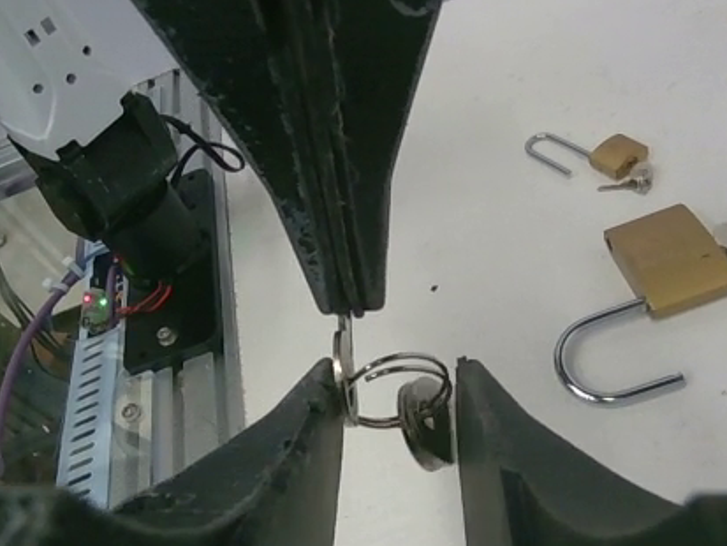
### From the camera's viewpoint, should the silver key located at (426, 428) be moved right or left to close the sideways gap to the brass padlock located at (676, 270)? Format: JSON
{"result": "right"}

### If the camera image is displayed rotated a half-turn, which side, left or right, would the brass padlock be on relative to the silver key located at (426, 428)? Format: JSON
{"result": "left"}

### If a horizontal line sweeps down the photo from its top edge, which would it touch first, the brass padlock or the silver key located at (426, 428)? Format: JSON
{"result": "the brass padlock"}

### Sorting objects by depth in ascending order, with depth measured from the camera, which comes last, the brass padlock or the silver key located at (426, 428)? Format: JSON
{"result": "the brass padlock"}

